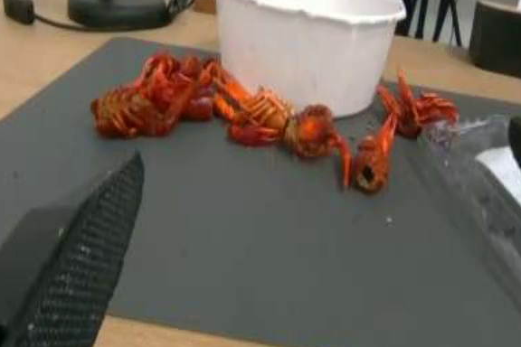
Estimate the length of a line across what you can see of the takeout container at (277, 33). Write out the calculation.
Real size ≈ 18.2 cm
Opposite edges: (218, 22), (386, 55)
Size in pixels = √((386 − 218)² + (55 − 22)²) = 171 px
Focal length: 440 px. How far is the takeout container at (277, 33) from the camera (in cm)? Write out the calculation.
Depth = focal length × real size / size in pixels = 440 × 18.2 / 171 = 46.8 cm
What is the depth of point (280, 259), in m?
0.29
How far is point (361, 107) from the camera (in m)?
0.49
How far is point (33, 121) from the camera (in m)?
0.39
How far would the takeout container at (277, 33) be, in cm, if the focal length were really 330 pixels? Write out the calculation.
Depth = focal length × real size / size in pixels = 330 × 18.2 / 171 = 35.1 cm
